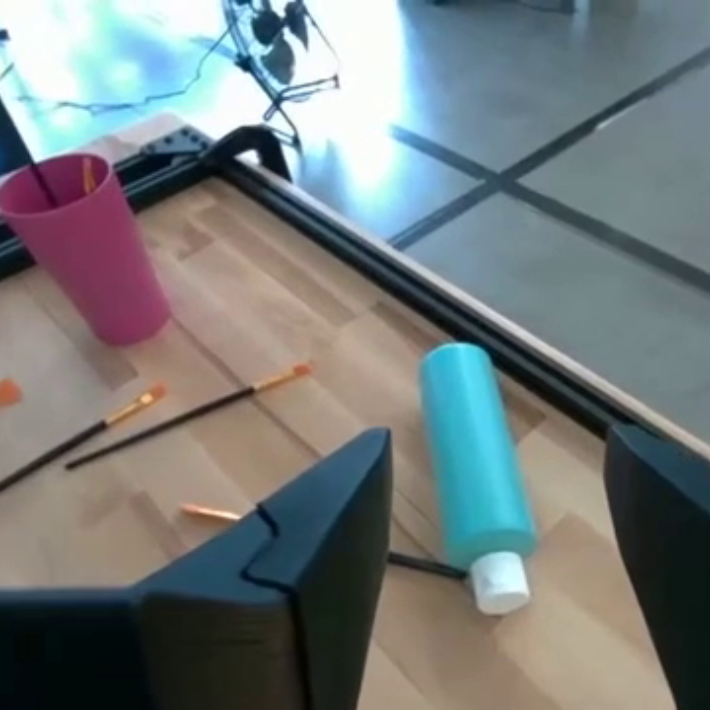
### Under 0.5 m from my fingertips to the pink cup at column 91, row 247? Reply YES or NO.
YES

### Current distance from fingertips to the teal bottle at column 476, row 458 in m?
0.249

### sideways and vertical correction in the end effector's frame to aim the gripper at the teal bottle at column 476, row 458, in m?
0.002 right, 0.125 down

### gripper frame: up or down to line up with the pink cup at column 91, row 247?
down

